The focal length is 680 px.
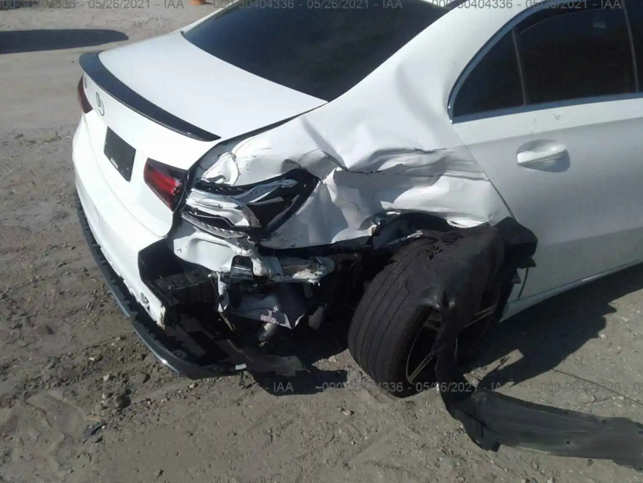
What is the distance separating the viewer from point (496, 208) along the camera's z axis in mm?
2873

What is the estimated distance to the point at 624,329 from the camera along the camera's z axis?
3697mm

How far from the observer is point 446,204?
282 cm

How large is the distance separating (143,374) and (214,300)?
0.70 meters

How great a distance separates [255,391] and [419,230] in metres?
1.03

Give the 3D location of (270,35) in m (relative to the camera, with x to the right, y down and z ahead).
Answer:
(-0.25, -0.99, 3.27)

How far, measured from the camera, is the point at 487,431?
9.44ft

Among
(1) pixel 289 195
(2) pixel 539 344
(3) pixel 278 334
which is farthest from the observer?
(2) pixel 539 344

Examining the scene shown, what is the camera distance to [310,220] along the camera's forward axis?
102 inches

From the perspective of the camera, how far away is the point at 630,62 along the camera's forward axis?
342 cm

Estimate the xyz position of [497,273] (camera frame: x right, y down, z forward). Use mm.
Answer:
(735, 132, 2868)

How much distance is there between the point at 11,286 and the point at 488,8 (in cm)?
278

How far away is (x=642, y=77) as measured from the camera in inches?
136

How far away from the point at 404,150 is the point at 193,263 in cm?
93

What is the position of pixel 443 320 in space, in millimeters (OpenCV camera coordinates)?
(479, 310, 2699)

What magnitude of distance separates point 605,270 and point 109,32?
9288mm

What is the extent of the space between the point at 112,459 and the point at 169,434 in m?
0.25

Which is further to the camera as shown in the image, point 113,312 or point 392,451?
point 113,312

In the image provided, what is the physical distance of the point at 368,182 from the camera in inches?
106

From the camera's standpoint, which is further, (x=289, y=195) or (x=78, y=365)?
(x=78, y=365)

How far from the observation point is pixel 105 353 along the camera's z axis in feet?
10.6

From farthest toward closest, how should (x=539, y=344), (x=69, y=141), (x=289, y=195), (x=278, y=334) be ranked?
1. (x=69, y=141)
2. (x=539, y=344)
3. (x=278, y=334)
4. (x=289, y=195)

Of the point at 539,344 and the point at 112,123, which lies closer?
the point at 112,123
